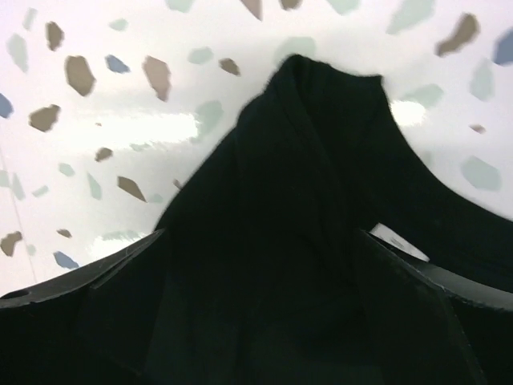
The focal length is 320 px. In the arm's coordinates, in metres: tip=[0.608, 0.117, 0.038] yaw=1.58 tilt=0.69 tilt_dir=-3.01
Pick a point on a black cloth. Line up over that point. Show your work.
Black cloth: at (316, 164)
Going straight down, the gripper lands at: (261, 230)
Gap right in the image ~ 0.025 m
Gap up in the image ~ 0.034 m
Image right, in the arm's axes = (cos(yaw), sin(yaw)) = (cos(1.58), sin(1.58)) = (-0.009, 1.000)
Image up, in the arm's axes = (-sin(yaw), cos(yaw)) = (-1.000, -0.009)
Move = gap right * image right + gap up * image up = 0.025 * (-0.009, 1.000) + 0.034 * (-1.000, -0.009) = (-0.034, 0.025) m
New position = tip + move = (0.608, 0.117) + (-0.034, 0.025) = (0.574, 0.142) m
Distance to move = sqrt((-0.034)**2 + 0.025**2) = 0.042 m
Already lined up (within 0.02 m)? 0.042 >= 0.02, so no
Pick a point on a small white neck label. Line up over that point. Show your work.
Small white neck label: at (381, 230)
Going straight down, the gripper lands at: (261, 230)
Gap right in the image ~ 0.059 m
Gap up in the image ~ 0.000 m
Image right, in the arm's axes = (cos(yaw), sin(yaw)) = (cos(1.58), sin(1.58)) = (-0.009, 1.000)
Image up, in the arm's axes = (-sin(yaw), cos(yaw)) = (-1.000, -0.009)
Move = gap right * image right + gap up * image up = 0.059 * (-0.009, 1.000) + 0.000 * (-1.000, -0.009) = (-0.001, 0.059) m
New position = tip + move = (0.608, 0.117) + (-0.001, 0.059) = (0.607, 0.176) m
Distance to move = sqrt((-0.001)**2 + 0.059**2) = 0.059 m
Already lined up (within 0.02 m)? 0.059 >= 0.02, so no
